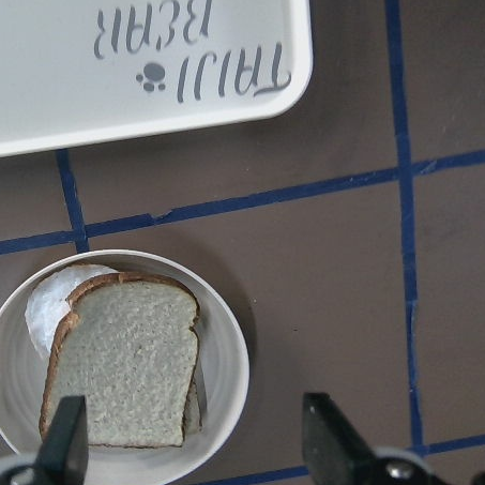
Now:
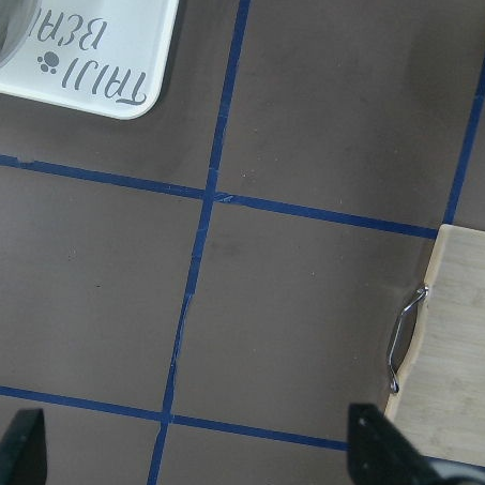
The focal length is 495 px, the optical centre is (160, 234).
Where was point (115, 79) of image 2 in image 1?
[244, 67]
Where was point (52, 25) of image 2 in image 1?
[142, 25]
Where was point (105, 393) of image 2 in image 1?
hidden
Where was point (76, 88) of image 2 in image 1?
[197, 97]
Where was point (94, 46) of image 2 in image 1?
[204, 33]
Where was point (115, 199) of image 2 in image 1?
[287, 219]
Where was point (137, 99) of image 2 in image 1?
[280, 81]
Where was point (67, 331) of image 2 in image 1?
[276, 395]
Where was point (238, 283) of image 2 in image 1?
[469, 265]
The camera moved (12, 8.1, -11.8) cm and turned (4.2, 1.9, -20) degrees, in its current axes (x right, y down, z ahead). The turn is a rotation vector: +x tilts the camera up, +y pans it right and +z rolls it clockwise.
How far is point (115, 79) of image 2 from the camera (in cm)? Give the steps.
Match in image 1: (244, 67)
Lens distortion: small
Without the rotation = (244, 67) rotated by (-4.2, -1.9, 20) degrees = (271, 141)
Disparity in x = 271 - 115 = 156 px
Pixels from centre = 271 - 160 = 111 px
Depth = (focal length * move right - pixels from centre * move ahead) / disparity = (495 * 12 - 111 * (-11.8)) / 156 = (5940 - (-1309.8)) / 156 = 7249.8 / 156 = 46.5 cm
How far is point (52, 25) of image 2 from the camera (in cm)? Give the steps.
Match in image 1: (142, 25)
Lens distortion: small
Without the rotation = (142, 25) rotated by (-4.2, -1.9, 20) degrees = (191, 69)
Disparity in x = 191 - 52 = 139 px
Pixels from centre = 191 - 160 = 31 px
Depth = (focal length * move right - pixels from centre * move ahead) / disparity = (495 * 12 - 31 * (-11.8)) / 139 = (5940 - (-365.8)) / 139 = 6305.8 / 139 = 45.4 cm
